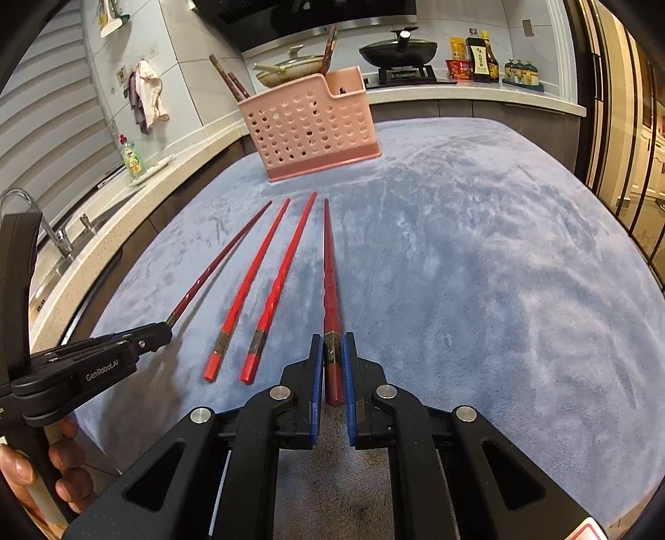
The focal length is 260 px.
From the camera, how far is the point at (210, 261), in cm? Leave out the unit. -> 26.8
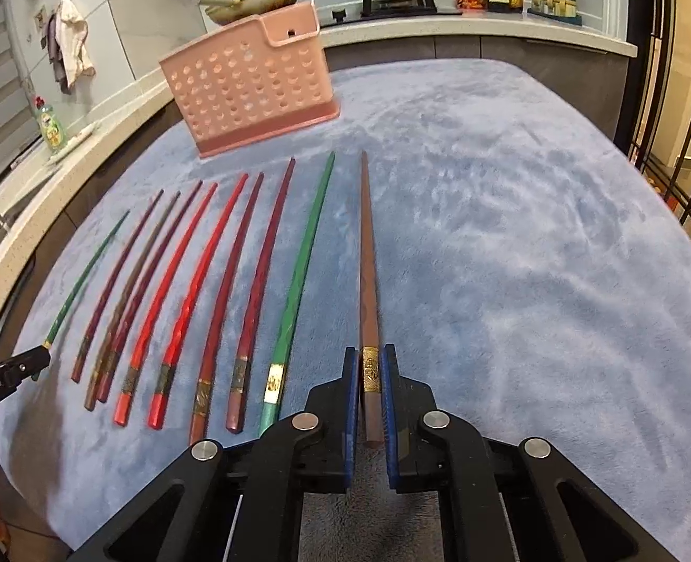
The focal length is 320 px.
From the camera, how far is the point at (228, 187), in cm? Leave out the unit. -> 29.1
